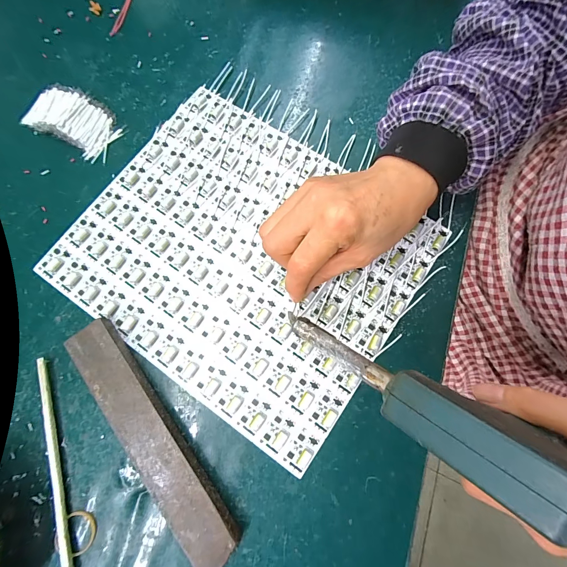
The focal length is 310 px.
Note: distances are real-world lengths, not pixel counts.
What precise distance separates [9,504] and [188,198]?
28.2cm

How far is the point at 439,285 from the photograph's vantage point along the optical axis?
266 mm

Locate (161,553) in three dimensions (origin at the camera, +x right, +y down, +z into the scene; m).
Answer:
(-0.089, 0.197, 0.223)

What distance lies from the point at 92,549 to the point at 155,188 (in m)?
0.29

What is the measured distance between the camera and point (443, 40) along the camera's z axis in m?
0.32

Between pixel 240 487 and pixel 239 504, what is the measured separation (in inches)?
0.43

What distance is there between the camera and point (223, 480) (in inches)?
9.24

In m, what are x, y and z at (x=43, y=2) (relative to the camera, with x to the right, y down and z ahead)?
(-0.277, -0.325, 0.353)

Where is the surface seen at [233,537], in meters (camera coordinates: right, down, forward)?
(-0.035, 0.177, 0.213)

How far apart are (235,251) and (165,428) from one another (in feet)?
0.50

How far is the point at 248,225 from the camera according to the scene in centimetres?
28.0

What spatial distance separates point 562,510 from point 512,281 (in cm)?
24.1

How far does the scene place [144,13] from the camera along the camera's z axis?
0.35m

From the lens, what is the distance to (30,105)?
31.4 cm

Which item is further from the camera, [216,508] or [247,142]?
[247,142]

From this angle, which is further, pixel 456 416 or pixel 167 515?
pixel 167 515

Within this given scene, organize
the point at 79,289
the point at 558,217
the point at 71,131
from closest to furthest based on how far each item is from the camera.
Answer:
the point at 558,217
the point at 79,289
the point at 71,131

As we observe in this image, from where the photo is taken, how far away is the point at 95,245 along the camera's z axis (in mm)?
279

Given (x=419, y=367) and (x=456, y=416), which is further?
(x=419, y=367)

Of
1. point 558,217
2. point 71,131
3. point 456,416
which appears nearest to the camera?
point 456,416

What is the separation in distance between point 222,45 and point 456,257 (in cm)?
32.8

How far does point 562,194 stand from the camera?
20.1cm

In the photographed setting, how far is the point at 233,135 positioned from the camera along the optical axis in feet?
0.99
